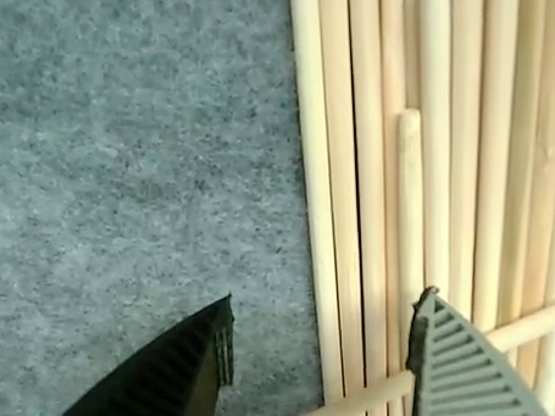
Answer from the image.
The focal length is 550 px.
Along the camera's viewing axis, the chopsticks located at <460, 184> is 0.12 m out.
The spot at pixel <345, 283> and the spot at pixel <190, 392> differ in depth, and the closer of them is the spot at pixel <190, 392>.
From the lens, the spot at pixel <337, 89> is about 0.12 m away.
From the viewpoint of this photo, the spot at pixel <542, 106> is 0.11 m away.
The segment joining the spot at pixel <542, 106> and the chopsticks located at <460, 184> has a length of 0.02 m.
Along the camera's viewing axis, the spot at pixel <521, 226> is 0.13 m out.
